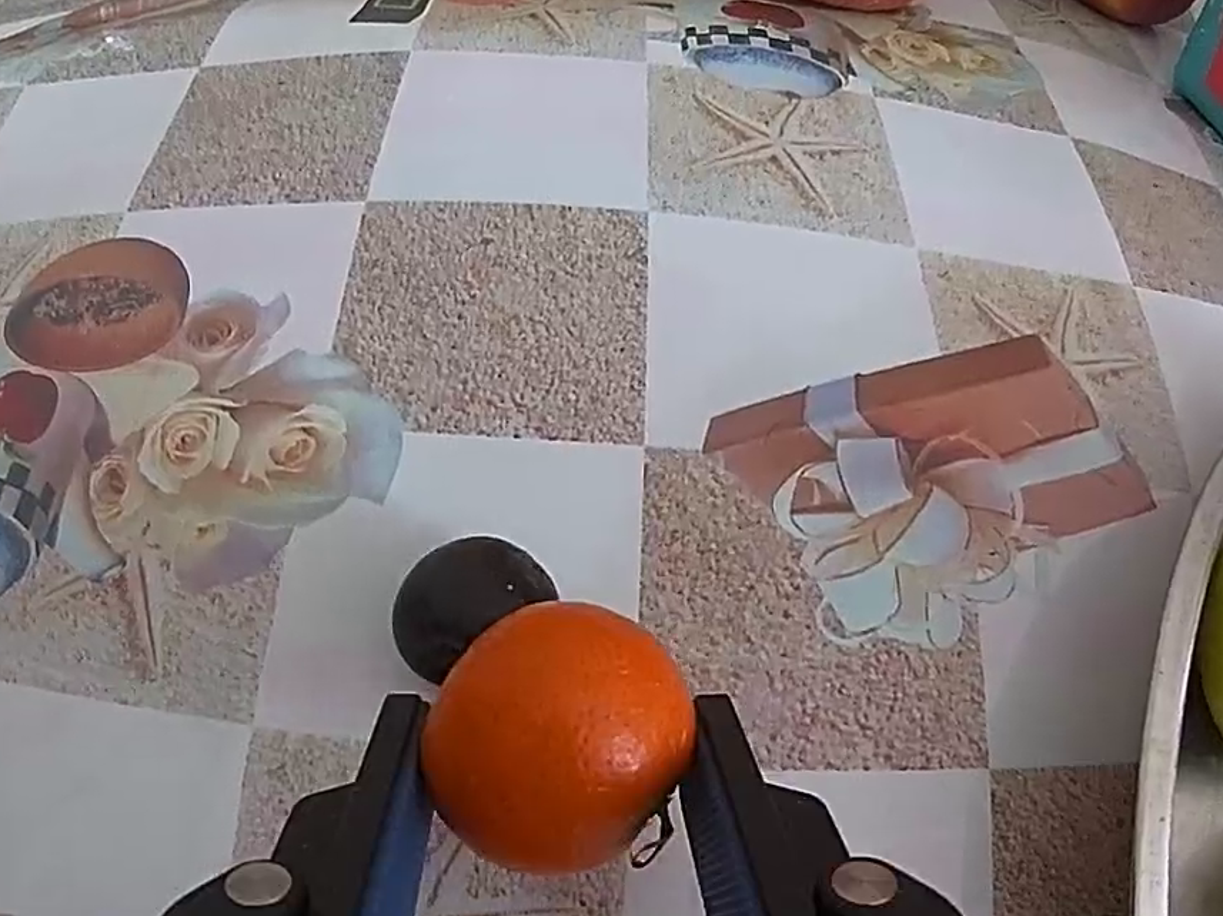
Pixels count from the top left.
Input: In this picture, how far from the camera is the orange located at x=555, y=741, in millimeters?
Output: 99 millimeters
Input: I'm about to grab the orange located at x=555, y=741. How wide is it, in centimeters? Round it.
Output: 3 centimeters
